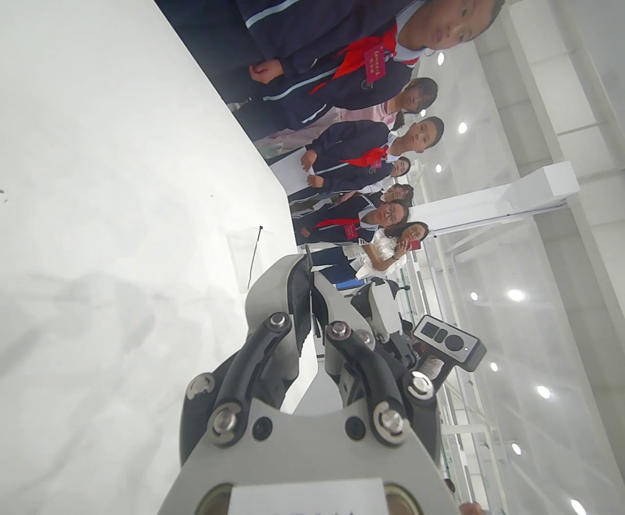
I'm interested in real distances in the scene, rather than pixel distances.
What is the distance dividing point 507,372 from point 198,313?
14.468ft

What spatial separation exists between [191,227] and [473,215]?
285.6 cm

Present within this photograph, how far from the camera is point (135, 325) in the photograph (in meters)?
0.169

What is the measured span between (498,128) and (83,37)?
3.710 m

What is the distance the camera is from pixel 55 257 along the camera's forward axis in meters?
0.128

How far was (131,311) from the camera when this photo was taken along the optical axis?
16.8 centimetres

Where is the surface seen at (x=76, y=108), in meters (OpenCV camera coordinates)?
(-0.158, -0.104, 0.152)

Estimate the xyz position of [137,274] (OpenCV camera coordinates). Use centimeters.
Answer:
(-13.5, 1.4, 17.8)

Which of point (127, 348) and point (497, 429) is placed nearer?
point (127, 348)

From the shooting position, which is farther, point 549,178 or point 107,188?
point 549,178

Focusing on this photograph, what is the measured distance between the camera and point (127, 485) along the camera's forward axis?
145 mm

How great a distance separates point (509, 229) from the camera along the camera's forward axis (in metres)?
2.728

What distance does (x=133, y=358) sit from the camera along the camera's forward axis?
164 millimetres

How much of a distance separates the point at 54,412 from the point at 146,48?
0.326 meters

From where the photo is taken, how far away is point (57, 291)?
0.126 meters

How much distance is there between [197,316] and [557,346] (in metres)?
3.801

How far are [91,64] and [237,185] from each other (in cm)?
24.1

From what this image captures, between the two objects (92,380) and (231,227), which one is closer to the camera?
(92,380)

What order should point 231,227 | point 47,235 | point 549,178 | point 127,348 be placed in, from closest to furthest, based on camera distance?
point 47,235, point 127,348, point 231,227, point 549,178

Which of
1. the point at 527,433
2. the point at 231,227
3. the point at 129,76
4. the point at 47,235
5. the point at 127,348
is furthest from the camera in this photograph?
the point at 527,433

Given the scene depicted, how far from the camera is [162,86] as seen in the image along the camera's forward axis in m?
0.245

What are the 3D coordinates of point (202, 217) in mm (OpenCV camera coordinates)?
(-129, -52, 280)

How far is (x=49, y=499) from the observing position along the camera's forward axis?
0.110 meters
